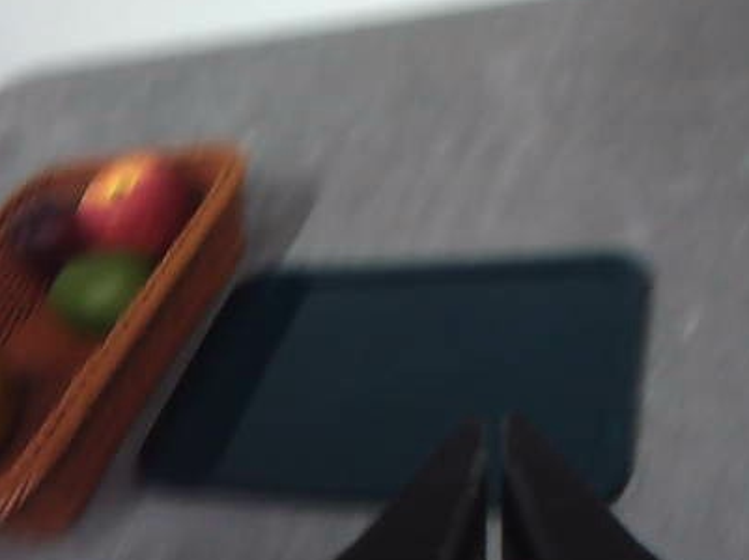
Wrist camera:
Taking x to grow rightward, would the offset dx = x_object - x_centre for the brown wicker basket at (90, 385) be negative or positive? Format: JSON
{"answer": "negative"}
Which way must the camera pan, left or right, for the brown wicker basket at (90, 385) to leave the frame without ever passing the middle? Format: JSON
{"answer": "right"}
